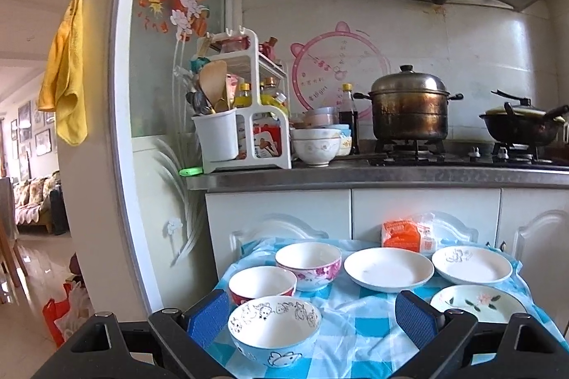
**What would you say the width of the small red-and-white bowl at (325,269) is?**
11.2 centimeters

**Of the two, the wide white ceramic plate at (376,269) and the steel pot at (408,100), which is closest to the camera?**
the wide white ceramic plate

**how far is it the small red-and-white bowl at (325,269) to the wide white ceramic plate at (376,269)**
14.7 centimeters

